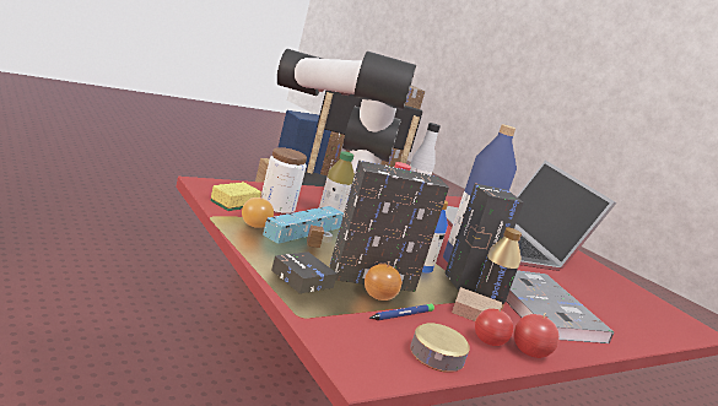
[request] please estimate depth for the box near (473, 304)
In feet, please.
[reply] 3.6
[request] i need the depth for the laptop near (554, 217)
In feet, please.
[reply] 5.2
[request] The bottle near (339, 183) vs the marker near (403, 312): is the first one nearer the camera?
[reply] No.
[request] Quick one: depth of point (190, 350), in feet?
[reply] 6.8
